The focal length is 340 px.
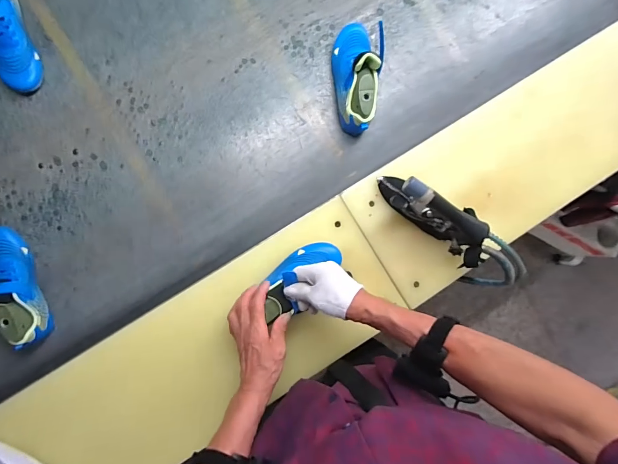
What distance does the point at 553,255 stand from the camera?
1501mm

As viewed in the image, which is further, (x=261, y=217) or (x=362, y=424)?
(x=261, y=217)

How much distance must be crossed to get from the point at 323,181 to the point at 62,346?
0.600 metres

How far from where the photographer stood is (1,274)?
1.868ft

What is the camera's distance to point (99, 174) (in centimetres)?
65.2

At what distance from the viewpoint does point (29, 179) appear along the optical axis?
25.10 inches

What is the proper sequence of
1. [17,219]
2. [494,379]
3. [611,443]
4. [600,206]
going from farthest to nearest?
[600,206] > [17,219] > [494,379] > [611,443]

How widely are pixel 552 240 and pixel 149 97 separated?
1608 millimetres

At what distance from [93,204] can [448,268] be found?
0.720 m

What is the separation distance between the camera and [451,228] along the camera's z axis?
63.7 cm

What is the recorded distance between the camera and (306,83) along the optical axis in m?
0.711

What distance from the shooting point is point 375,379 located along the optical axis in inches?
19.65

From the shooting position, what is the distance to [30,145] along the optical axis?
0.638m

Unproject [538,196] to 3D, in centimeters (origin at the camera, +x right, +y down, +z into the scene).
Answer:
(49.9, -7.7, 76.3)

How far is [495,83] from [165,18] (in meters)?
0.729

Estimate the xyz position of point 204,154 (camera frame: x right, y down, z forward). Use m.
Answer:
(-0.215, -0.160, 0.680)

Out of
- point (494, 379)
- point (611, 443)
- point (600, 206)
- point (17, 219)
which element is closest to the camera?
point (611, 443)

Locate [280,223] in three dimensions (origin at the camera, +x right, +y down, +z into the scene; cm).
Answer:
(-6.0, -1.8, 68.7)

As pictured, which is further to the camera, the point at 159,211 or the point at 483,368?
the point at 159,211

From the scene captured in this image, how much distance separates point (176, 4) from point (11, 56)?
33.0 centimetres

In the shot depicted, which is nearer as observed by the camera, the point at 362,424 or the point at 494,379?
the point at 362,424

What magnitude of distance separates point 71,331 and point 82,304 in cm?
5.4

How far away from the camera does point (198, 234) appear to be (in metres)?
0.679
